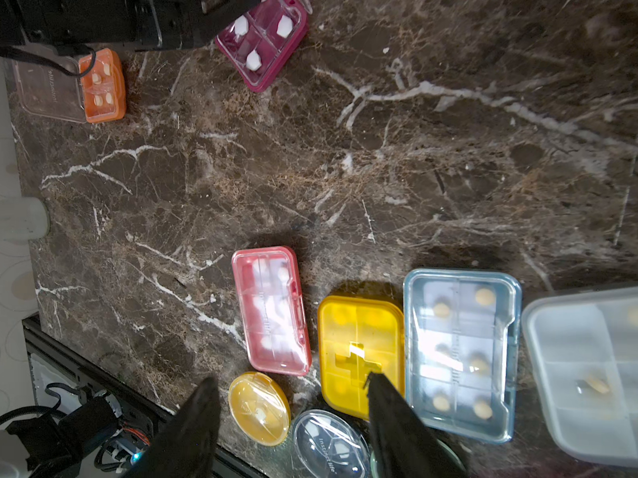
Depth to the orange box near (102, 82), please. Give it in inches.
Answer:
12.5
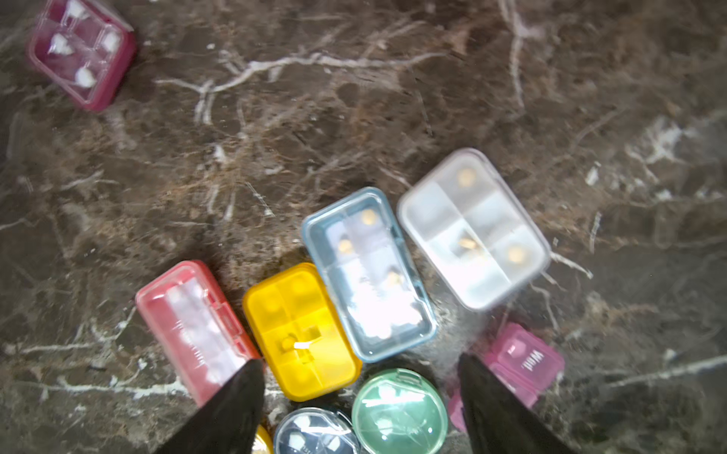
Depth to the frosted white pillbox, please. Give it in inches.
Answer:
6.8
